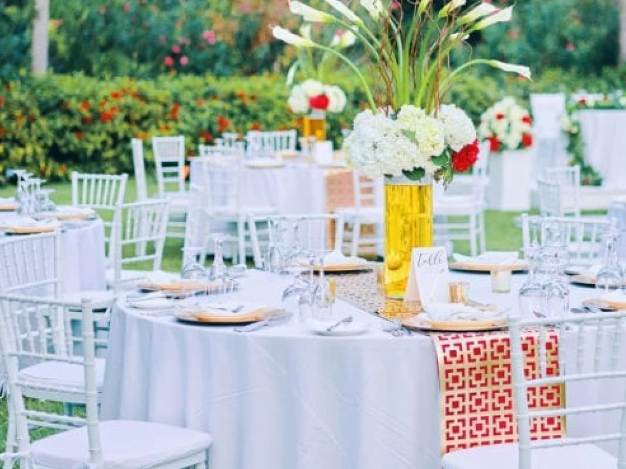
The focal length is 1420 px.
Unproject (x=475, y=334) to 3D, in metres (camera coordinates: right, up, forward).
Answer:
(0.50, -0.31, 4.34)

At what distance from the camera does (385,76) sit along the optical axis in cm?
484

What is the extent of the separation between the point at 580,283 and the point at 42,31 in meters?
12.9

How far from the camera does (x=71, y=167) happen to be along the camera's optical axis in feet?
55.1

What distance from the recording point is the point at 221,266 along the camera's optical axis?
4964 mm

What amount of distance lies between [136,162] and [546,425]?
737 cm

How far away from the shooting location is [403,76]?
4872 millimetres

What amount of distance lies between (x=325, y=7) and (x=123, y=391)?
15295 millimetres

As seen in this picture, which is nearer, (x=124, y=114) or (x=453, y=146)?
(x=453, y=146)

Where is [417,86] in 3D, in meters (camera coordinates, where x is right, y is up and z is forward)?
(0.36, 0.51, 4.90)

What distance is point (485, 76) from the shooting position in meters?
21.0

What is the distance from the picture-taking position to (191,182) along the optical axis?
35.8 ft

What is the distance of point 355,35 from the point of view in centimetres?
528

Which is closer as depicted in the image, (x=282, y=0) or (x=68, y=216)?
(x=68, y=216)

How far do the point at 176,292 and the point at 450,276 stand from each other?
112 cm

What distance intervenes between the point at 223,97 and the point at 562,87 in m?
5.15

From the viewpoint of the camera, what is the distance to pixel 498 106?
46.1 ft

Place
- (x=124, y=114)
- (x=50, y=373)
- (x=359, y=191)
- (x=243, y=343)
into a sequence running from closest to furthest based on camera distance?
(x=243, y=343) → (x=50, y=373) → (x=359, y=191) → (x=124, y=114)

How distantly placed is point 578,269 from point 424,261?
88cm

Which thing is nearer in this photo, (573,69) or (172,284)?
(172,284)

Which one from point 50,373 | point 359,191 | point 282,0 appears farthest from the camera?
point 282,0

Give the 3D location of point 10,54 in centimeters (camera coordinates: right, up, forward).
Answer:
(-394, 235, 1864)

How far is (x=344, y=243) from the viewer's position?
10.8 meters
